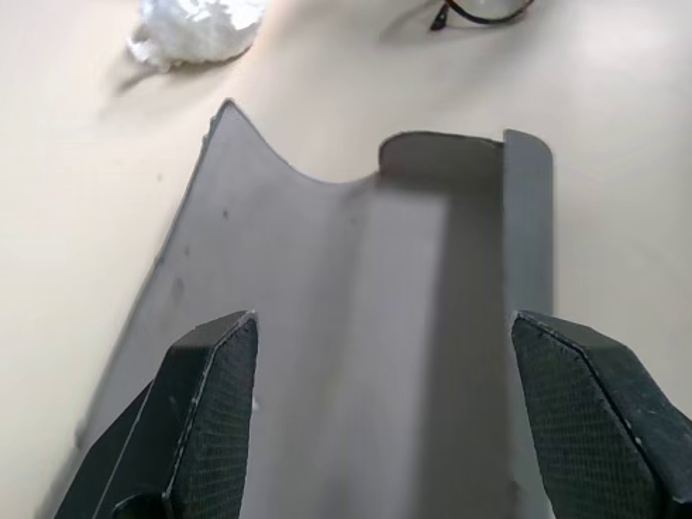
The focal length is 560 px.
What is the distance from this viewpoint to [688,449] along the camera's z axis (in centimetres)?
6.2

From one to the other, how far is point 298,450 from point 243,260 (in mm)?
71

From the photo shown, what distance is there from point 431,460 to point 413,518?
16 millimetres

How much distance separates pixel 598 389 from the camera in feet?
0.231

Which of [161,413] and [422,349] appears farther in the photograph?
[422,349]

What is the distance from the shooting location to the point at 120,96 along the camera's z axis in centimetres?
25.9

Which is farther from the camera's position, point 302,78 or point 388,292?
point 302,78

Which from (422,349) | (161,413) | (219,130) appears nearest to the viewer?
(161,413)

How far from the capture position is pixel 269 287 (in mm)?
187

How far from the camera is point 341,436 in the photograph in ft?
0.504

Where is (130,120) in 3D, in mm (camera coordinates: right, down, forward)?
(-97, -62, 248)

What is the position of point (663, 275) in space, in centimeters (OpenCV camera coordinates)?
(9.6, 0.5, 16.8)

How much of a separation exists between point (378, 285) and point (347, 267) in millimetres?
13

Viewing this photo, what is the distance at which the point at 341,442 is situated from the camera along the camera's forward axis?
15.3 cm

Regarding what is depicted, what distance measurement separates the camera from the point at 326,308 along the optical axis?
179mm

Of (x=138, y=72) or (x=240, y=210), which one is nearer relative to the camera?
(x=240, y=210)

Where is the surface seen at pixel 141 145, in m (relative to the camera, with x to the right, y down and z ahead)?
(-0.088, -0.049, 0.237)

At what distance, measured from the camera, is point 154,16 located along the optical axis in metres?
0.252

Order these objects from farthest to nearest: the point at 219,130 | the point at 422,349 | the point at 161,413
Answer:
1. the point at 219,130
2. the point at 422,349
3. the point at 161,413

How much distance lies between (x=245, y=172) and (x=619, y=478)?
0.589 feet

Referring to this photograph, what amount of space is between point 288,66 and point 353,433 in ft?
0.560

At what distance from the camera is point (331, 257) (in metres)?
0.190

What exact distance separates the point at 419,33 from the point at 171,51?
0.114 metres
